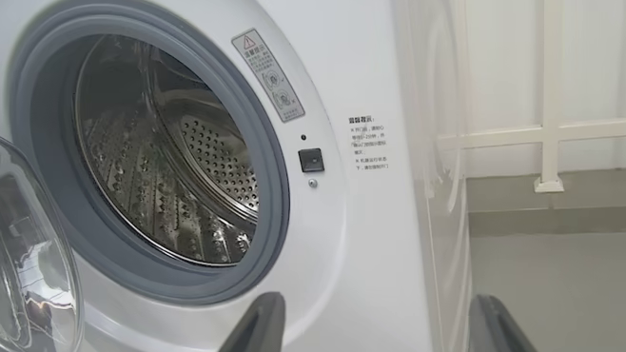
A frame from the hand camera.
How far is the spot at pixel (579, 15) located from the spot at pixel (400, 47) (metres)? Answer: ~0.998m
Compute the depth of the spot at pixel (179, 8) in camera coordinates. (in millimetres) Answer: ~450mm
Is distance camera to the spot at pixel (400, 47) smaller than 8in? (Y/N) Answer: N
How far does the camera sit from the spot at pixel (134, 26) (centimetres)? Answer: ~46.6cm
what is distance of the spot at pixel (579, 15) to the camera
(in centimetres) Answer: ~115.0cm
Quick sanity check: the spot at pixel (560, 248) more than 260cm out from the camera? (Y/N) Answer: N
